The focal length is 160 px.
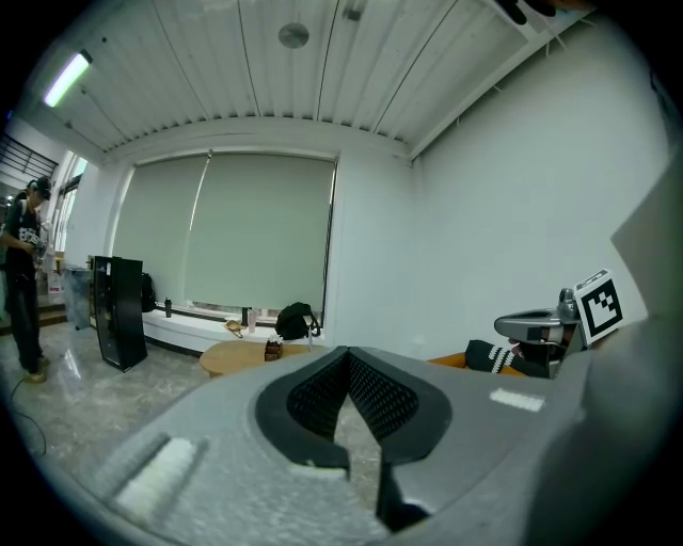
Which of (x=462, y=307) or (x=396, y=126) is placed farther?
(x=396, y=126)

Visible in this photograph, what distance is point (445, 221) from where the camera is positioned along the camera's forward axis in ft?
4.768

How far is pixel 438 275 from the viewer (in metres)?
1.521

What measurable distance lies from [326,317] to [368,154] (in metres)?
2.013

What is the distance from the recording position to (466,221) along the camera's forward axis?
1.208 m

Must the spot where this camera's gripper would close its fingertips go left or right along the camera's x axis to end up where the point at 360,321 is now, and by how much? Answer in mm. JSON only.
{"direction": "right", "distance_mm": 168}

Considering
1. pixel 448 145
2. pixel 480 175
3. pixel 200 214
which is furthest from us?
pixel 200 214

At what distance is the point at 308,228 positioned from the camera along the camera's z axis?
1.794 m

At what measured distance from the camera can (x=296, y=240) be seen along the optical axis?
176.3 centimetres

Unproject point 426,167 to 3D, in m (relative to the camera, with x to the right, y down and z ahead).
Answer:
(1.026, -1.287, 1.683)

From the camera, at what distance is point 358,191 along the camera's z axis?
1.708 meters

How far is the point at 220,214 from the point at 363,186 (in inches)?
67.01

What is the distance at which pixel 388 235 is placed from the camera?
5.833 ft

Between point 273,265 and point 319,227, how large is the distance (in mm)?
671

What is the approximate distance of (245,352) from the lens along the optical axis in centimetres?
100.7

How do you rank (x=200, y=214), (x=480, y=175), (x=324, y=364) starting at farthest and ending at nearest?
(x=200, y=214)
(x=480, y=175)
(x=324, y=364)

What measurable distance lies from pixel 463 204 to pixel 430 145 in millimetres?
1027

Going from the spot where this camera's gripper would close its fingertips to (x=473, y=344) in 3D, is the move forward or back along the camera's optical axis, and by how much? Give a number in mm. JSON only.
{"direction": "forward", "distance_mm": 872}

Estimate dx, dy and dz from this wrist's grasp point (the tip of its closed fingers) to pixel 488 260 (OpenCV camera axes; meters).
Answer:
(1.119, -0.134, 0.904)

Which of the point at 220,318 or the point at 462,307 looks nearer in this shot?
the point at 462,307

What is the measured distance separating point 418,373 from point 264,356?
1246mm

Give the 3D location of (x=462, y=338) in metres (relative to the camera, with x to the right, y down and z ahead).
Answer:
(1.030, 0.589, 1.157)

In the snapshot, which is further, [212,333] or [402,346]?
[402,346]

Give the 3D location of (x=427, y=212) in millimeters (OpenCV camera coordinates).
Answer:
(971, -680, 1698)

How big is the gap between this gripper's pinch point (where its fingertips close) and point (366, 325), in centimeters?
170.3

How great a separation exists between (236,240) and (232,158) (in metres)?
1.116

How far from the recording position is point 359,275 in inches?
66.66
